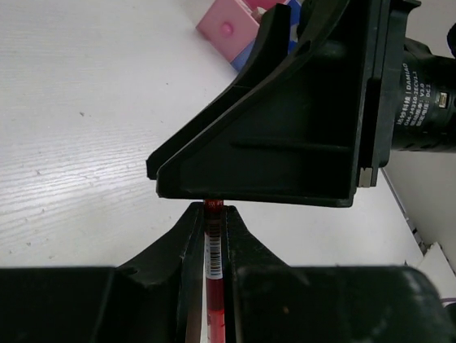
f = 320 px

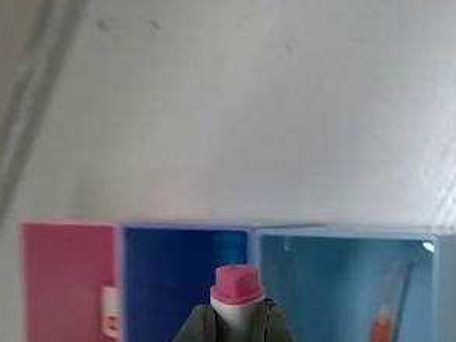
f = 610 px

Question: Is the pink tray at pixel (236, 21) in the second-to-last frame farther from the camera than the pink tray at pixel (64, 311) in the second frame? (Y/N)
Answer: Y.

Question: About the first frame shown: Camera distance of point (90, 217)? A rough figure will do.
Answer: 11 inches.

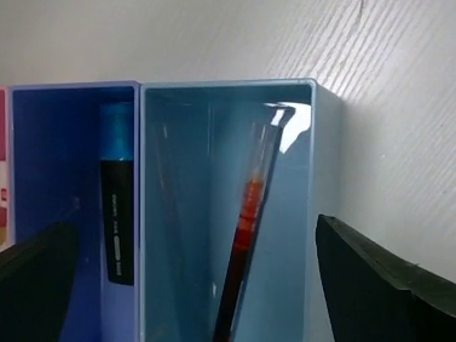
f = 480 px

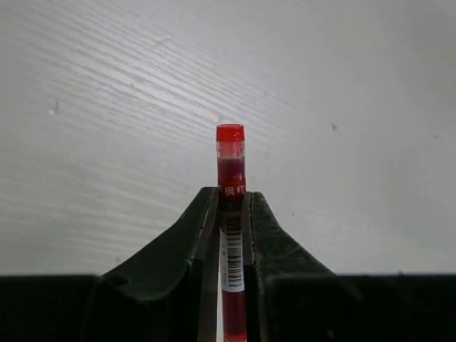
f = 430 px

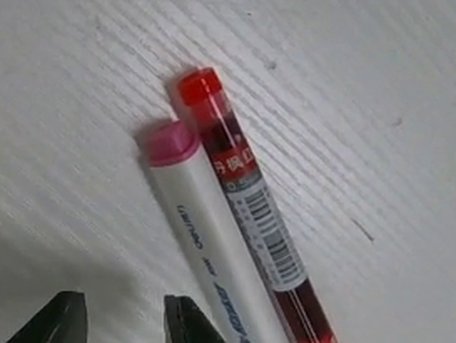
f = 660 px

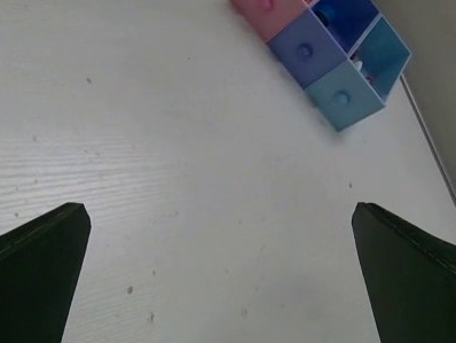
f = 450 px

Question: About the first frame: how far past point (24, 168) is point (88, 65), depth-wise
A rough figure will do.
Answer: 3 inches.

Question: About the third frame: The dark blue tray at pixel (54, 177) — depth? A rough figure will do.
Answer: 10 inches.

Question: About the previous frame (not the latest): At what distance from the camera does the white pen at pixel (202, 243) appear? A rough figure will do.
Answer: 6 inches.

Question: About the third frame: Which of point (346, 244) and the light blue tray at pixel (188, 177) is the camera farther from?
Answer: The light blue tray at pixel (188, 177).

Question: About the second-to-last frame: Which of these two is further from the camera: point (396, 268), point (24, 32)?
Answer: Point (396, 268).

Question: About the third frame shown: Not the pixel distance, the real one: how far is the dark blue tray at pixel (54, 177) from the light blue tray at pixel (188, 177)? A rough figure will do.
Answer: 3 inches.

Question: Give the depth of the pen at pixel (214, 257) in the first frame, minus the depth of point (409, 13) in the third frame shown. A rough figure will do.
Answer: -4 inches.

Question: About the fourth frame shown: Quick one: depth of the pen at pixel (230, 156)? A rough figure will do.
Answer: 6 inches.

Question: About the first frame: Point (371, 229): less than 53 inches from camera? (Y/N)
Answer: Y.

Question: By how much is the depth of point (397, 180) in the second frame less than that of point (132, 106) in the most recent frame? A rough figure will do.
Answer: 5 inches.

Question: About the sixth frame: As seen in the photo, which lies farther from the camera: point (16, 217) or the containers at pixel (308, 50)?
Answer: The containers at pixel (308, 50).

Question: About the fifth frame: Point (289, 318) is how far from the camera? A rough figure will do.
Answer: 7 inches.

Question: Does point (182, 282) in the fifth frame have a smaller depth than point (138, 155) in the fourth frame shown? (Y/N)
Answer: Y.

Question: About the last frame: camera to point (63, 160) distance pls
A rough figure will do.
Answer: 14 inches.

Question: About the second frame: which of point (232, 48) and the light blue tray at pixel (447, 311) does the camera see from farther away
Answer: Point (232, 48).

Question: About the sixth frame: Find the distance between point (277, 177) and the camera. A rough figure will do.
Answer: 19 inches.

